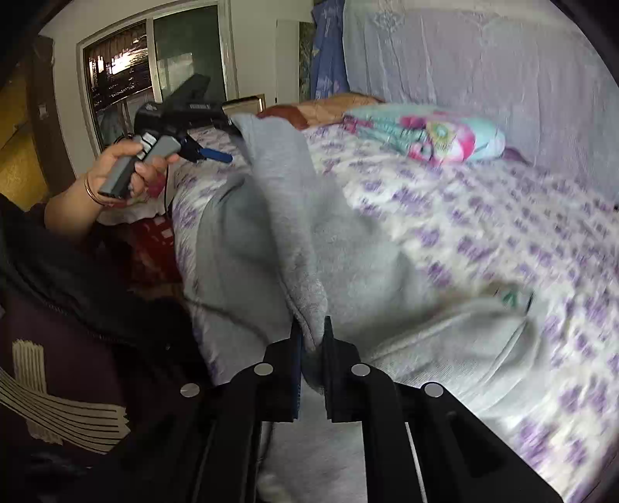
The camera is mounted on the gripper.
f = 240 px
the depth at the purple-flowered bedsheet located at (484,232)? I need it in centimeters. 33.0
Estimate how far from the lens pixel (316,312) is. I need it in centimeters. 11.1
